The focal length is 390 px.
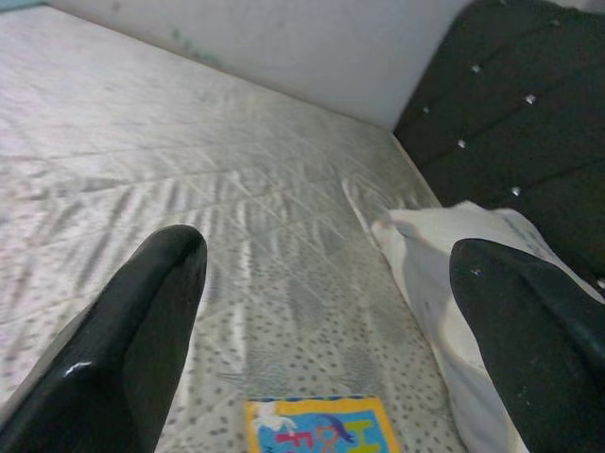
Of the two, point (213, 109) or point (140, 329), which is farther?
point (213, 109)

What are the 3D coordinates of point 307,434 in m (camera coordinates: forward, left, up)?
(0.434, -0.001, -0.240)

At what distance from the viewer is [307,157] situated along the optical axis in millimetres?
1045

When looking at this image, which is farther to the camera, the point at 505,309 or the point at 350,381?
the point at 350,381

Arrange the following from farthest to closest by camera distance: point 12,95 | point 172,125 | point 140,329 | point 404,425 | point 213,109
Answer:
1. point 213,109
2. point 172,125
3. point 12,95
4. point 404,425
5. point 140,329

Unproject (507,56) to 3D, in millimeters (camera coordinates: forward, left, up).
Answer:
(1033, -544, 460)

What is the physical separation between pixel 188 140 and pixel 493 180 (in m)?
0.76

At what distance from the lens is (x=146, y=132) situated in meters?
0.82

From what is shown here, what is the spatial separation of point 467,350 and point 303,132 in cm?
82.5

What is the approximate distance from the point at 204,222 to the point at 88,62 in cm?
63.9

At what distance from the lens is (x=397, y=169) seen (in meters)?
1.24

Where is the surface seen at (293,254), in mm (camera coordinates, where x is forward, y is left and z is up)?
(691, 24, -53)

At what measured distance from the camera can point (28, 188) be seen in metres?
0.57

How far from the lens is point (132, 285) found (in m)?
0.07

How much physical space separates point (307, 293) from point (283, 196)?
0.908 ft

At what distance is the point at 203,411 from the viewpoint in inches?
16.25

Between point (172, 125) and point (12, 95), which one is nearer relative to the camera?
point (12, 95)

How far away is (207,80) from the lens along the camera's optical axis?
3.952ft

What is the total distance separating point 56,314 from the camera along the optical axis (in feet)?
1.41

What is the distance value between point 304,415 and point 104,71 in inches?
37.56

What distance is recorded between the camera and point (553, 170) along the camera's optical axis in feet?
2.73

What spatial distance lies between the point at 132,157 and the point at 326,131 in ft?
2.27

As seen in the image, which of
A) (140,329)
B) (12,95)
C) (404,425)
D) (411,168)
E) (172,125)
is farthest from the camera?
(411,168)
